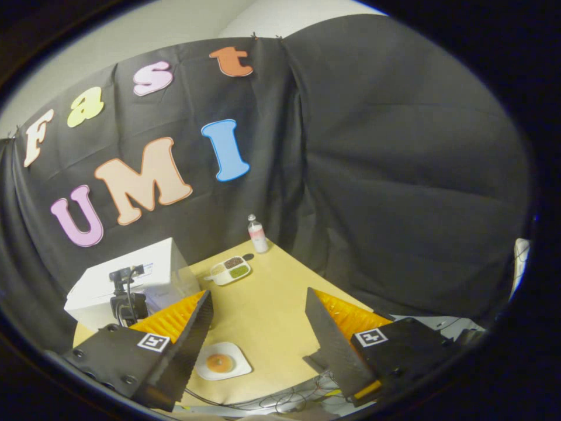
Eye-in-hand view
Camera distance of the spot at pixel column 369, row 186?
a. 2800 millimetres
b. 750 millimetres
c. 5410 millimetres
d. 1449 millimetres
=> b.
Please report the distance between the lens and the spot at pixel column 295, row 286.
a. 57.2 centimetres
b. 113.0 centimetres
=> a.
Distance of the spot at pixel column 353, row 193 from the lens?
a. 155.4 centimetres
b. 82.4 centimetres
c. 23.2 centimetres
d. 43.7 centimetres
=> b.
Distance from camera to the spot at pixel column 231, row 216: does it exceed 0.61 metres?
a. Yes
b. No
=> a.
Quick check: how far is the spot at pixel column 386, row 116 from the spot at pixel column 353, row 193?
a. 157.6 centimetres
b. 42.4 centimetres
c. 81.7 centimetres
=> b.
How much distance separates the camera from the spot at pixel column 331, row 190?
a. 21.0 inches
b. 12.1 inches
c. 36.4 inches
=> c.
